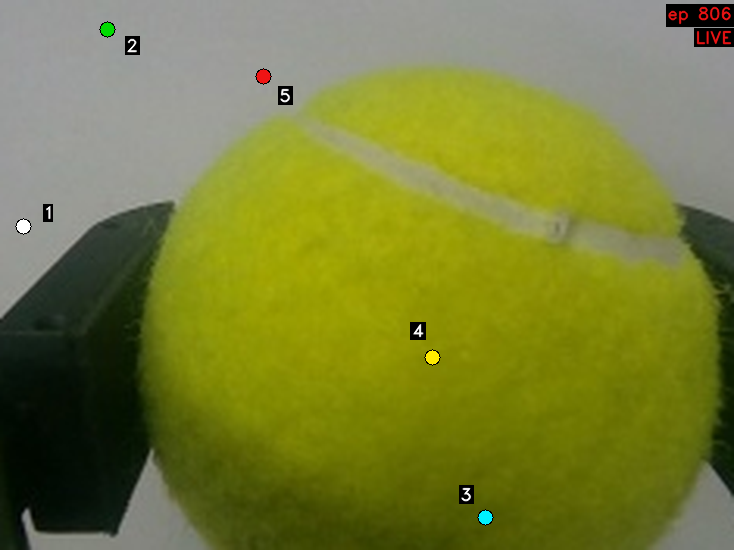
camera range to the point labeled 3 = 6 cm.
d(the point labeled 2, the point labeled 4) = 23 cm.
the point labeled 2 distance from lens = 25 cm.
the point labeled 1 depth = 22 cm.
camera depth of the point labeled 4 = 6 cm.
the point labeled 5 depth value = 23 cm.
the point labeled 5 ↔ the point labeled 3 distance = 19 cm.
